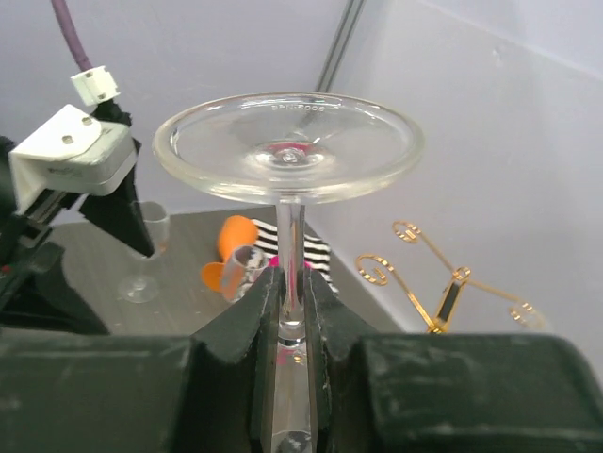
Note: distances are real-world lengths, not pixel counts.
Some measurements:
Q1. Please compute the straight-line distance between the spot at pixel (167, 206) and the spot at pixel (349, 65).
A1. 555 mm

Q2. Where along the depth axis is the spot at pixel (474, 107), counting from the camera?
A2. 685 mm

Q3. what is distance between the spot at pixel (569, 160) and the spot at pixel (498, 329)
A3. 326 mm

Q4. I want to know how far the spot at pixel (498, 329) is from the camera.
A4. 700 mm

